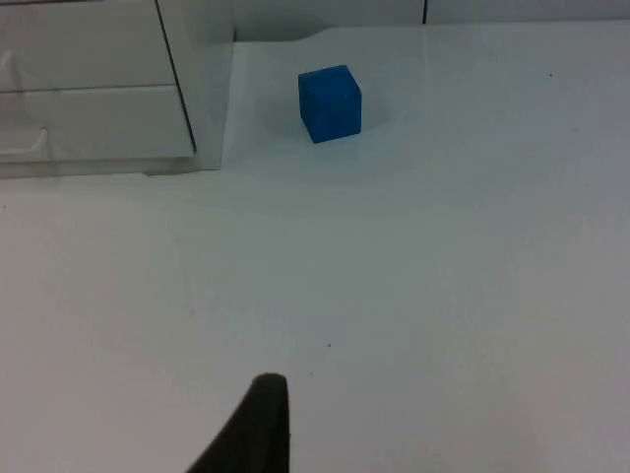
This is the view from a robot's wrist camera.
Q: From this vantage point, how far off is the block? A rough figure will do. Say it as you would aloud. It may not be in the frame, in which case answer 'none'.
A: Fifty-six centimetres.
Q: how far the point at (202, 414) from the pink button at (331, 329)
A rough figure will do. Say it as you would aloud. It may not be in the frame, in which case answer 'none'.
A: none
